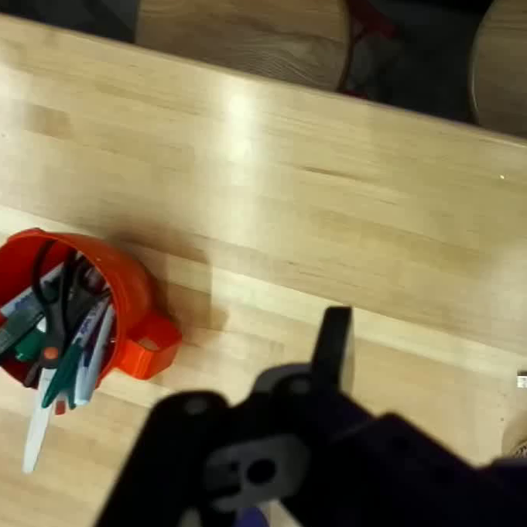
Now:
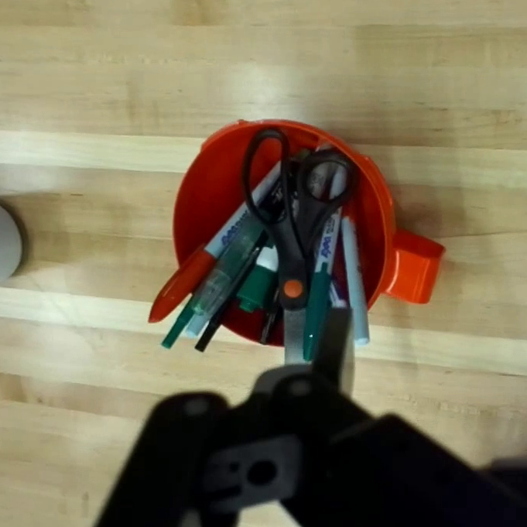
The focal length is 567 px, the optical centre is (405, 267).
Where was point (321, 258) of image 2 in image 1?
[79, 334]
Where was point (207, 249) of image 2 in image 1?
[1, 310]
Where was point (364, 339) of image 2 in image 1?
[84, 401]
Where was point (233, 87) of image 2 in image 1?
[62, 184]
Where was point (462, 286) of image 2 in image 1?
[202, 365]
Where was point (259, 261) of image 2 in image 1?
[38, 326]
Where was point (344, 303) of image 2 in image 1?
[85, 370]
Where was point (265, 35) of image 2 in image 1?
[90, 155]
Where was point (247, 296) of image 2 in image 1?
[21, 350]
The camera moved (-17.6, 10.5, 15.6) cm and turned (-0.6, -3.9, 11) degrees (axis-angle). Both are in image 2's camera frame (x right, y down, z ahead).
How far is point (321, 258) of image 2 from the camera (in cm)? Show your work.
Same point in image 1: (79, 334)
Lens distortion: small
Without the rotation = (79, 334) rotated by (0.6, 3.9, -11) degrees = (146, 381)
Disparity in x = 146 - 321 = -175 px
Pixels from centre = 146 - 405 = -259 px
Depth = (focal length * move right - pixels from centre * move ahead) / disparity = (567 * (-17.6) - (-259) * 15.6) / (-175) = (-9979.2 - (-4040.4)) / (-175) = -5938.8 / (-175) = 33.9 cm
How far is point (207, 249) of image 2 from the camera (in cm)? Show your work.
Same point in image 1: (1, 310)
Lens distortion: small
Without the rotation = (1, 310) rotated by (0.6, 3.9, -11) degrees = (71, 372)
Disparity in x = 71 - 207 = -136 px
Pixels from centre = 71 - 405 = -334 px
Depth = (focal length * move right - pixels from centre * move ahead) / disparity = (567 * (-17.6) - (-334) * 15.6) / (-136) = (-9979.2 - (-5210.4)) / (-136) = -4768.8 / (-136) = 35.1 cm
